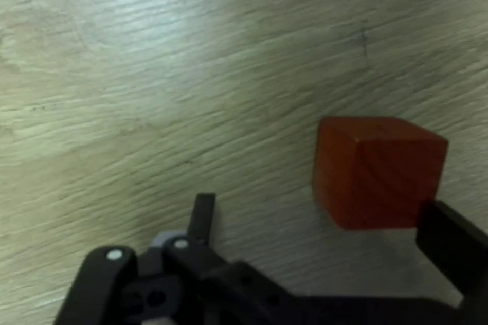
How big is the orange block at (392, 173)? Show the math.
Physical size ≈ 5.3 cm
Edges: (313, 172), (441, 174)
Size in the image = √((441 − 313)² + (174 − 172)²) = 128 px
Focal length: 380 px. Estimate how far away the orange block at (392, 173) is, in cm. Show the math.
Distance from the camera = focal length × physical size / size in the image = 380 × 5.3 / 128 = 15.7 cm
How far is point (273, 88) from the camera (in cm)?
17.3
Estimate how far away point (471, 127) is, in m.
0.192
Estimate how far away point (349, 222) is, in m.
0.151
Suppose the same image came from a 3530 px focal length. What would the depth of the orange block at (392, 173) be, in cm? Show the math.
Distance from the camera = focal length × physical size / size in the image = 3530 × 5.3 / 128 = 146.2 cm
